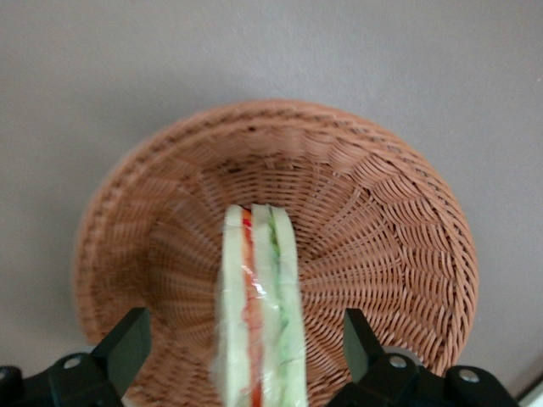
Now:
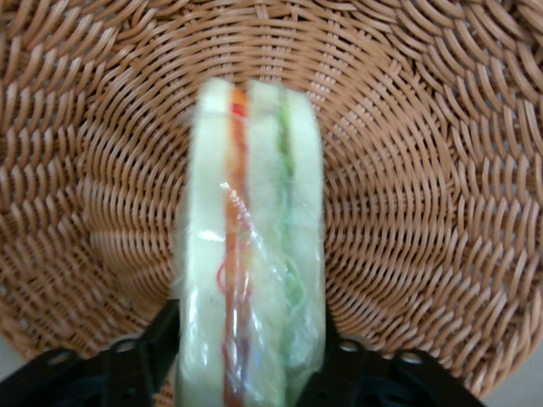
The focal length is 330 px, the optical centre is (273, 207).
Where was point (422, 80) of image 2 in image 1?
[374, 200]
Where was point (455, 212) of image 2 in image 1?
[403, 276]
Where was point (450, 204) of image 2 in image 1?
[400, 272]
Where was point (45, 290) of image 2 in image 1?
hidden
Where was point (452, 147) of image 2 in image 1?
[397, 237]
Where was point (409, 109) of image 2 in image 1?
[367, 217]
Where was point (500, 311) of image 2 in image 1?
[432, 343]
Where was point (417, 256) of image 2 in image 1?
[381, 306]
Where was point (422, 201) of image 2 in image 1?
[381, 271]
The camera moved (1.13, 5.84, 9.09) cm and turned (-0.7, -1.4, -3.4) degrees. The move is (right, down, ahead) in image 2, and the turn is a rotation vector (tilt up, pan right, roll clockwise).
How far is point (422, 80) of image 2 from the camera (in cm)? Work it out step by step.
Same point in image 1: (374, 200)
Lens distortion: small
With the camera's turn undone = (374, 200) rotated by (0.7, 1.4, 3.4) degrees = (383, 202)
Disparity in y = 202 - 80 = 122 px
Pixels from centre = 202 - 207 = -5 px
Depth = (focal length * move down - pixels from centre * move ahead) / disparity = (330 * 5.84 - (-5) * 9.09) / 122 = (1927.2 - (-45.45)) / 122 = 1972.65 / 122 = 16.2 cm
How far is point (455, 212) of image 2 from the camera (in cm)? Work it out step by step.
Same point in image 1: (403, 276)
Lens distortion: small
With the camera's turn undone = (403, 276) rotated by (0.7, 1.4, 3.4) degrees = (408, 280)
Disparity in y = 280 - 212 = 68 px
Pixels from centre = 280 - 207 = 73 px
Depth = (focal length * move down - pixels from centre * move ahead) / disparity = (330 * 5.84 - 73 * 9.09) / 68 = (1927.2 - 663.57) / 68 = 1263.63 / 68 = 18.6 cm
